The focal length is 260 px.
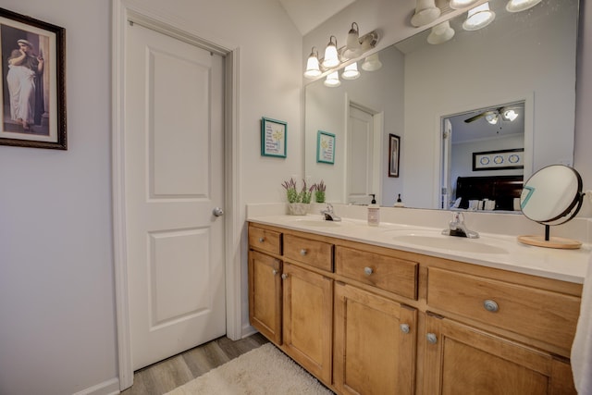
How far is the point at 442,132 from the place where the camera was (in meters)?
1.48

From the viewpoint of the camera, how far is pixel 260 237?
68.2 inches

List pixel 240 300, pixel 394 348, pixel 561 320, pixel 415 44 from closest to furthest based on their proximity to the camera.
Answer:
pixel 561 320
pixel 394 348
pixel 415 44
pixel 240 300

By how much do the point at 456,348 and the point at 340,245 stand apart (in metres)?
0.55

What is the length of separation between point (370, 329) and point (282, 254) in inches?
25.5

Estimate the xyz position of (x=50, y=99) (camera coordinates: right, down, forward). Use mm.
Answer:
(-1110, -443, 1155)

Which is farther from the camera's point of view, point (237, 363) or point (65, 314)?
point (237, 363)

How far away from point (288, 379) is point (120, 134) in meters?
1.61

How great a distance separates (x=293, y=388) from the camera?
1.37 metres

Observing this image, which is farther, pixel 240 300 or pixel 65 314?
pixel 240 300

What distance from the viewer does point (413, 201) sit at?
1564mm

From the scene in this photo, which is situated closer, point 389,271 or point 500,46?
point 389,271

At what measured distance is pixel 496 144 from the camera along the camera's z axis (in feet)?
4.13

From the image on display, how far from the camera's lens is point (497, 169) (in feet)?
4.14

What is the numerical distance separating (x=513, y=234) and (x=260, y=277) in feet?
4.65

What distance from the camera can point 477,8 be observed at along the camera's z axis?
1.28m

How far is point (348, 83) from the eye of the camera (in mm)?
1952

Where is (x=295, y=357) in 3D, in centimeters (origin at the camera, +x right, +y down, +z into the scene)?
(0, 91, 146)

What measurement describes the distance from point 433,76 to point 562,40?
1.72ft

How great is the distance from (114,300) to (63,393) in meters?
0.45

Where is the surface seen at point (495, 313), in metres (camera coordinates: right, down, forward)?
(0.59, 0.34, 0.76)

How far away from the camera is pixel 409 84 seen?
5.27 feet

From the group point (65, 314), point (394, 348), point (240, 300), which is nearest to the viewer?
point (394, 348)
